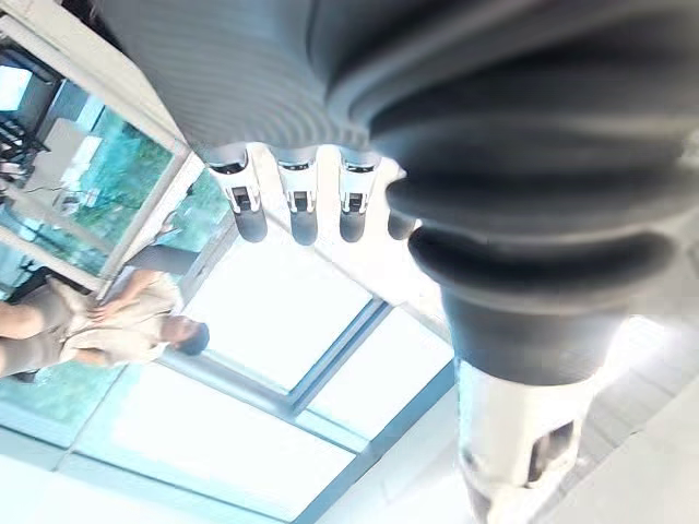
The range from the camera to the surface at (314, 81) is 6.5 cm.
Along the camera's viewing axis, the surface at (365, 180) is 15.2 cm out.
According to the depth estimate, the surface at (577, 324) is 6.8 cm from the camera.
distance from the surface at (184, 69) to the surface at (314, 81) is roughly 2.7 cm
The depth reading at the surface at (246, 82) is 6.8 cm.
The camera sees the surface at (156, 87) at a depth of 7.9 cm.
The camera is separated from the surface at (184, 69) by 6.8 cm.
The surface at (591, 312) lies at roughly 6.4 cm from the camera.
